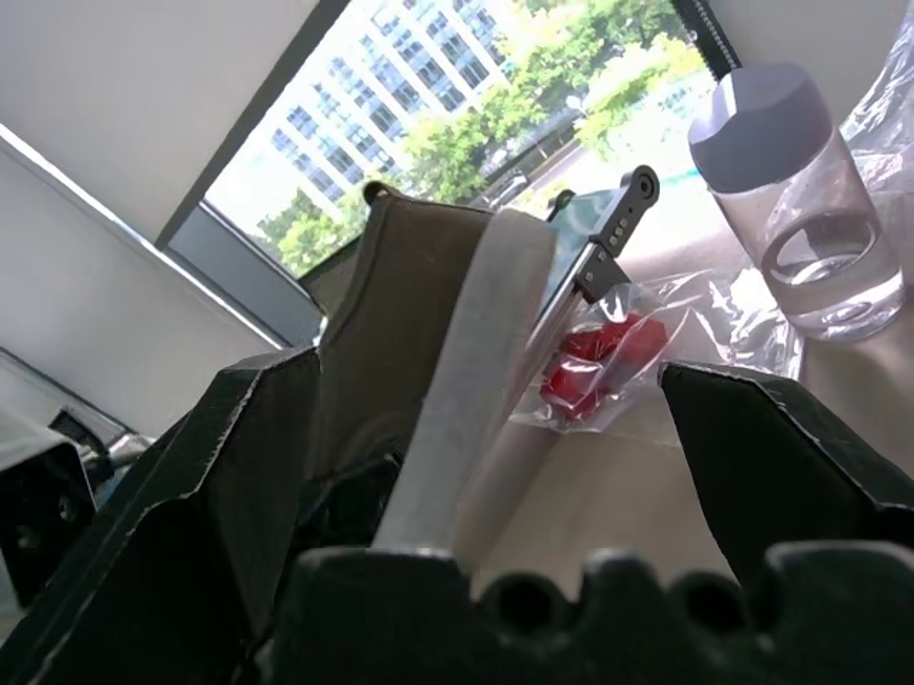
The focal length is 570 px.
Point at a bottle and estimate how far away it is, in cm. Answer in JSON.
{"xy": [773, 157], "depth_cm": 26.6}
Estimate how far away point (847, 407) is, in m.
0.284
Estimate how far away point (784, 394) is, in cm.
7.3
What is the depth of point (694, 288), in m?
0.431
